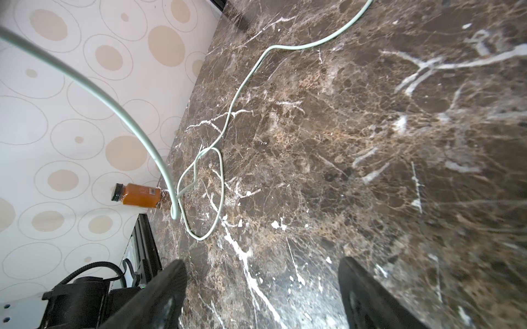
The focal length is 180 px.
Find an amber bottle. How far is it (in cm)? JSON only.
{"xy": [138, 195], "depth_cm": 48.0}
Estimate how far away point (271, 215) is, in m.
0.217
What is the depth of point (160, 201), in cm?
51.5
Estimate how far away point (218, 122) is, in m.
0.388
